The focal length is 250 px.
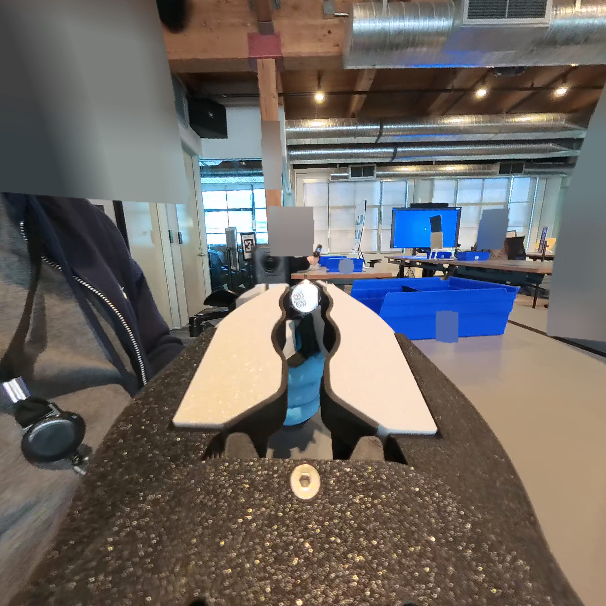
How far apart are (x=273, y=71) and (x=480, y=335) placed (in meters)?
3.266

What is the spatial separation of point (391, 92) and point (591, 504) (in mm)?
4914

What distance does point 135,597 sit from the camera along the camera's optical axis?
0.037 m

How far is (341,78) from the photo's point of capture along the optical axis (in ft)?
11.147

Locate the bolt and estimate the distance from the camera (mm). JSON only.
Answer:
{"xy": [304, 300], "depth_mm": 127}

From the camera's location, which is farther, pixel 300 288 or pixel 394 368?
pixel 300 288

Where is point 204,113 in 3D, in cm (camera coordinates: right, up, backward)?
(-136.1, 262.0, -350.9)

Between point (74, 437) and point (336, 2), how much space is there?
3.748 metres

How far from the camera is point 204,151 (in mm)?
3902

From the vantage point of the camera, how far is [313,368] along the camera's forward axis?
245mm

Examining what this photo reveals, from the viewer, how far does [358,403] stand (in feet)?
0.229

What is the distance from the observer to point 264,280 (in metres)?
0.304

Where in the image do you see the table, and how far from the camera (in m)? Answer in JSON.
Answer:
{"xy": [511, 387], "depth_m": 0.346}

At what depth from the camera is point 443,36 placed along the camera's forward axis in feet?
6.726

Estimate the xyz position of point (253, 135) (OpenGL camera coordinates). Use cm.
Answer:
(-73.6, 251.2, -381.4)

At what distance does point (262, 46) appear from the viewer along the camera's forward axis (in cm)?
251.0

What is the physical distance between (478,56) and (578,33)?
729 millimetres

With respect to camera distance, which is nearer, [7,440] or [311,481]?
[311,481]

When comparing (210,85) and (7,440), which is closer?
(7,440)

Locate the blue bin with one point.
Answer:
(442,308)
